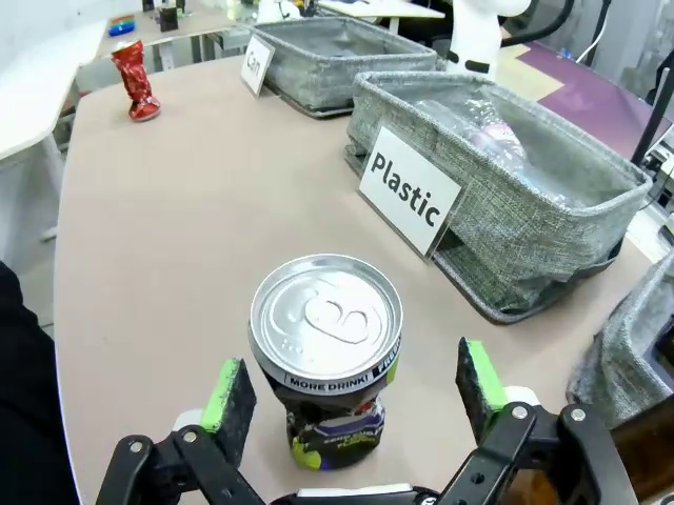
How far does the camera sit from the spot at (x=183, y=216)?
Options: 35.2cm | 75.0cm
35.2cm
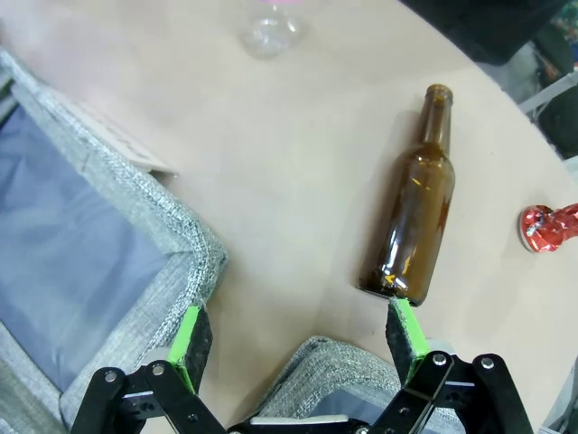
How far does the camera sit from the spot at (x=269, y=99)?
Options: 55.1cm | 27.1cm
27.1cm
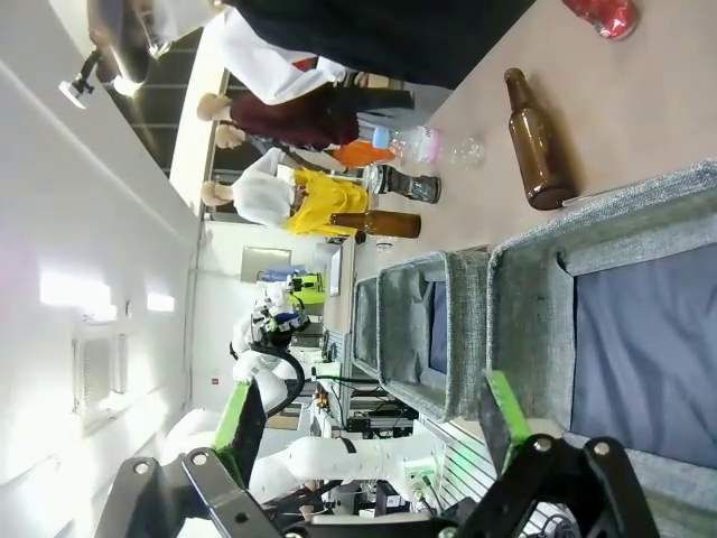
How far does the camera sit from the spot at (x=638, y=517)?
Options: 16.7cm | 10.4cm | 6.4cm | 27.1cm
6.4cm
